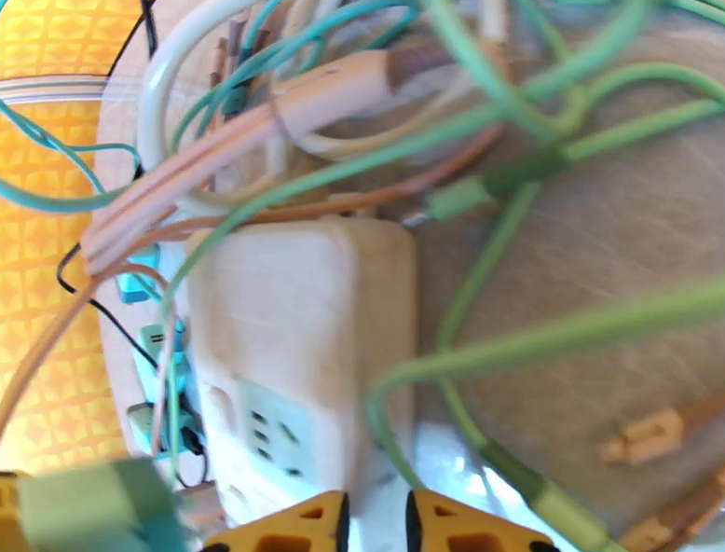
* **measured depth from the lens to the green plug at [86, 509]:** 60 mm.
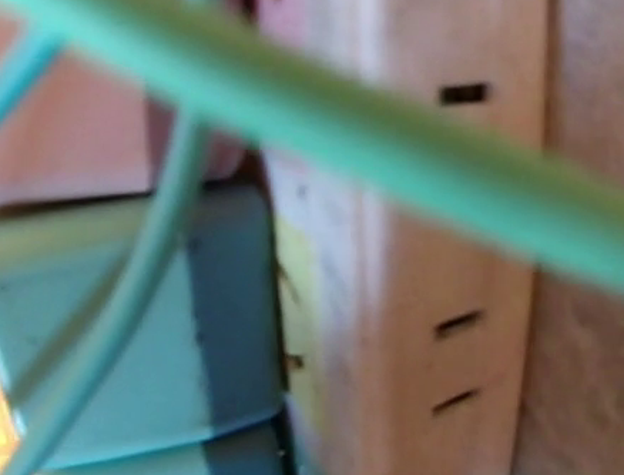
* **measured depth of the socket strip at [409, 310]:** 73 mm.
